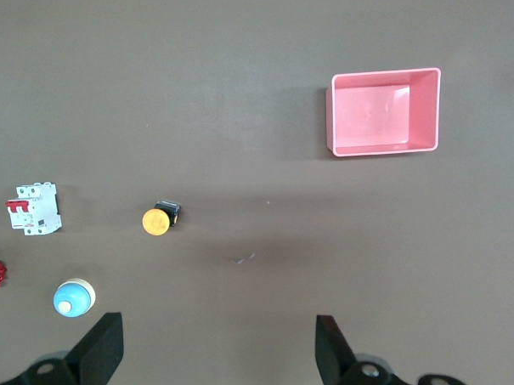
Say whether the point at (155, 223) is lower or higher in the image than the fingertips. higher
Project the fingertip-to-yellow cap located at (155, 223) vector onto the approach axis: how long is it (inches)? 12.2 inches
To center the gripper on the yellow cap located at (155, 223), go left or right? left
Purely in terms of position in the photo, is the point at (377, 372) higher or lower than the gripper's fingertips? lower
